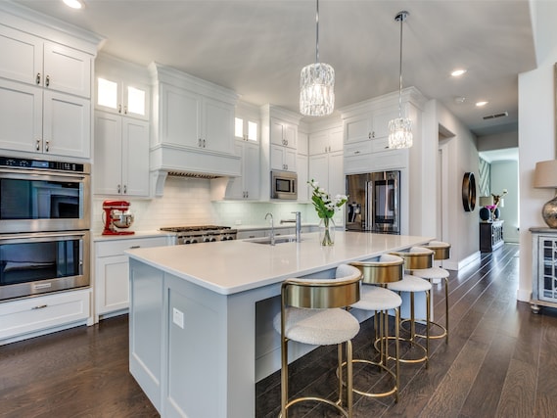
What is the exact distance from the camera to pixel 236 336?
1.22 meters

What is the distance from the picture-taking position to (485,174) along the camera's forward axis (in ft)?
30.4

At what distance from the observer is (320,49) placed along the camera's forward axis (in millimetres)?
3068

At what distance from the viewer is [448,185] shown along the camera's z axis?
17.2ft

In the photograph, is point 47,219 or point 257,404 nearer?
point 257,404

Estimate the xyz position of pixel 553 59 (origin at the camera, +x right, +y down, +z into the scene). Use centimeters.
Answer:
(334, -182, 341)

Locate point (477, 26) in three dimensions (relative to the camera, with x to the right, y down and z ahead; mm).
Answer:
(1909, -1749, 2703)

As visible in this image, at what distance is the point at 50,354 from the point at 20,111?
213 cm

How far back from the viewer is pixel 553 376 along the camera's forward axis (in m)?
2.00

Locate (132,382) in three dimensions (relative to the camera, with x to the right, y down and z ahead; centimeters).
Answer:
(-100, 119, 195)

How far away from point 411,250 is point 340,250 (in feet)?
2.24

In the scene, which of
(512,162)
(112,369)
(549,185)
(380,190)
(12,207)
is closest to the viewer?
(112,369)

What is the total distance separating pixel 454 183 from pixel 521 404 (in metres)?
4.49

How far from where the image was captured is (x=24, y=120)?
258 centimetres

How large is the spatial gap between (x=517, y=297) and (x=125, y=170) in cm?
526

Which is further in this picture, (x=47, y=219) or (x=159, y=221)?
(x=159, y=221)

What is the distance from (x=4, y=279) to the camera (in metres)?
2.46

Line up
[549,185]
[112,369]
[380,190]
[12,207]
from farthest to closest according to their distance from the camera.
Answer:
[380,190] > [549,185] > [12,207] > [112,369]

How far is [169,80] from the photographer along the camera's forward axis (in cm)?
362

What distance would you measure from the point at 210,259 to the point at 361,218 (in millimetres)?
3377

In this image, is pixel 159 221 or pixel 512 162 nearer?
pixel 159 221

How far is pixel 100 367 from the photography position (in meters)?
2.14

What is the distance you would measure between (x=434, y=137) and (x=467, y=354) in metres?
3.31
